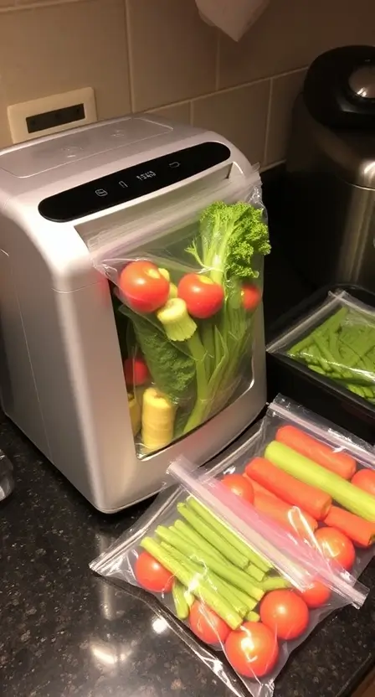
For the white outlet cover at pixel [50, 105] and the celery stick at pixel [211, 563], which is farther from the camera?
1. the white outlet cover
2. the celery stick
1
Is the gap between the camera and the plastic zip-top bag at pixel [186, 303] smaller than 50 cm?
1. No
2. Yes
1
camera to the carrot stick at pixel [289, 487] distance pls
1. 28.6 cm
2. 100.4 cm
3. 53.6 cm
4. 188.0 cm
2
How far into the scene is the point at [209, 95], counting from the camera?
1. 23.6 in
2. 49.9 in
2
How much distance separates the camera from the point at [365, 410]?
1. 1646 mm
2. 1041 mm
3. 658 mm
2
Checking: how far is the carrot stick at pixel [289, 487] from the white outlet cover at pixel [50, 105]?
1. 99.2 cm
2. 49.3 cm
2
